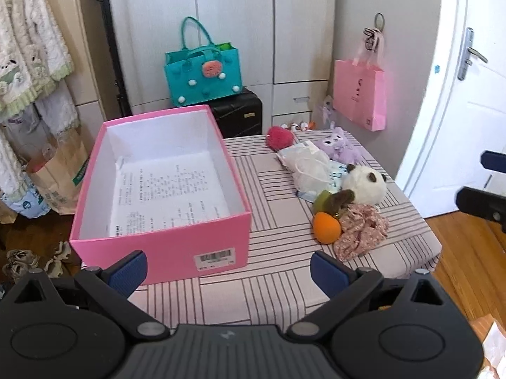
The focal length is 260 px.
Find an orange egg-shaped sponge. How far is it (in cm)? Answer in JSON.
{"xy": [327, 230], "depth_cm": 35.2}
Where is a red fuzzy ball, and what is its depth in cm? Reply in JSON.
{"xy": [278, 138], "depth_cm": 53.2}
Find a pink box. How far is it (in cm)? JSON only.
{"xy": [163, 192], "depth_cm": 45.8}
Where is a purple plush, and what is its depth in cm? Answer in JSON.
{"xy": [337, 146], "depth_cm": 49.8}
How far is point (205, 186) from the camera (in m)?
0.46
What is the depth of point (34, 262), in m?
1.02
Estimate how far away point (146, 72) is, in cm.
102.9
